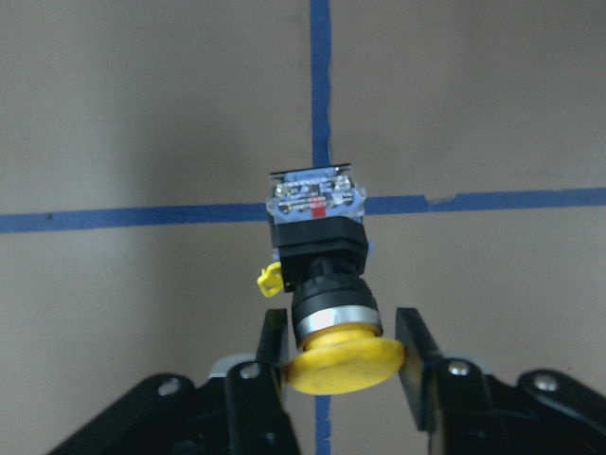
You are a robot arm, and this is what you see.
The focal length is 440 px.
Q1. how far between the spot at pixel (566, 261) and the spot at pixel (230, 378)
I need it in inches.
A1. 8.5 inches or so.

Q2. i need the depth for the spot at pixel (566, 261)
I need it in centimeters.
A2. Its depth is about 24.9 centimeters.

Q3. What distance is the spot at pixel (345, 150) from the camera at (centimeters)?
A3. The spot at pixel (345, 150) sits about 22.3 centimeters away.

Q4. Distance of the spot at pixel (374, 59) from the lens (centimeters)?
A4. The spot at pixel (374, 59) sits about 21.1 centimeters away.

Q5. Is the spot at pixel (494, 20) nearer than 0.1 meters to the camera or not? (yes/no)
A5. no

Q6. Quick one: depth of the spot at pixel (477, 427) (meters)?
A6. The spot at pixel (477, 427) sits about 0.081 meters away.

